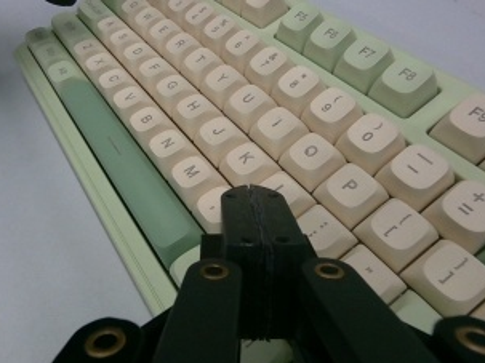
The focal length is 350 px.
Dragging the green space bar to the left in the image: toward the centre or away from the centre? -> away from the centre
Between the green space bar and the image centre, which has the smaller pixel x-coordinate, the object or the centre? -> the object
